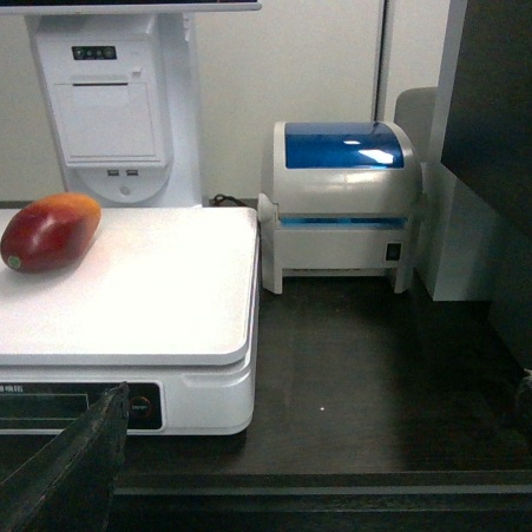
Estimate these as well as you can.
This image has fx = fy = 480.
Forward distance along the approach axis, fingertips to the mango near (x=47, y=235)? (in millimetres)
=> 284 millimetres
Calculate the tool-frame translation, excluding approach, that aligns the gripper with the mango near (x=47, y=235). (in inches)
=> left by 7.9 inches, then down by 3.4 inches
